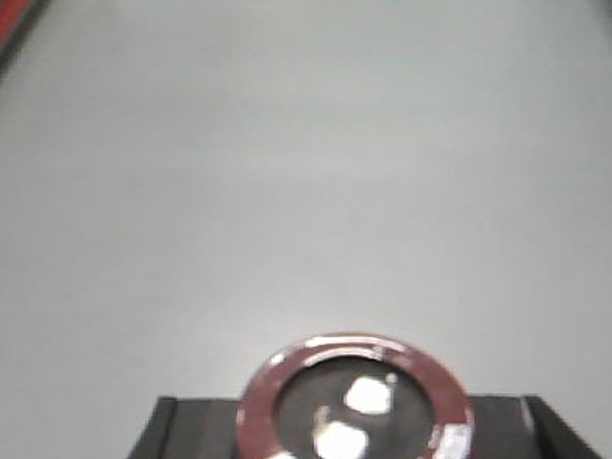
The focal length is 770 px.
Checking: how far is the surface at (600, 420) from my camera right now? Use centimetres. 136
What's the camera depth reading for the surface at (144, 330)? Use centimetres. 146
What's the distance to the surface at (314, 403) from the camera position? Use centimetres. 11
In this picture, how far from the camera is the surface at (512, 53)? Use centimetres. 236
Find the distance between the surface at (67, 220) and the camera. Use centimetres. 169
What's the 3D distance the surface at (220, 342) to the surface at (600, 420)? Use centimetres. 70
